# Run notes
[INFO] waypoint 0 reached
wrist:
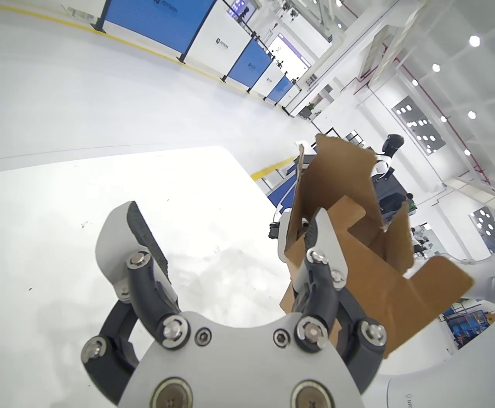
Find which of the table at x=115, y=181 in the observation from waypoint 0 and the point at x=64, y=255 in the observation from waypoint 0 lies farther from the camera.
The table at x=115, y=181 in the observation from waypoint 0

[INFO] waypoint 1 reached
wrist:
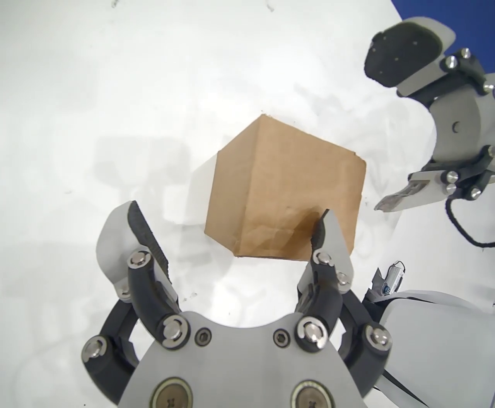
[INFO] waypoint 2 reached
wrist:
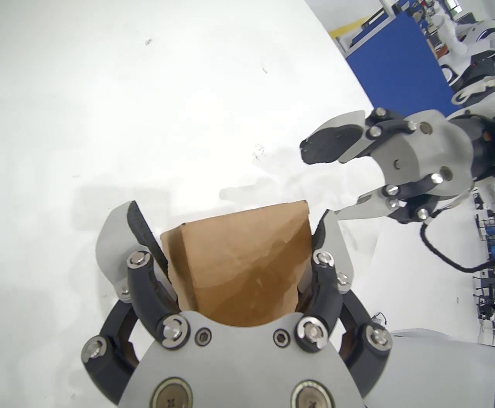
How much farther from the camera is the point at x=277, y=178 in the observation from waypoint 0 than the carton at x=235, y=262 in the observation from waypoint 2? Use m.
2.88 m

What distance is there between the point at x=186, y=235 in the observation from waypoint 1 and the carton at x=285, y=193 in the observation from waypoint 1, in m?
0.10 m

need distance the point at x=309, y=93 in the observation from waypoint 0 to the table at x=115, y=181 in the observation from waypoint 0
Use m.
6.52 m

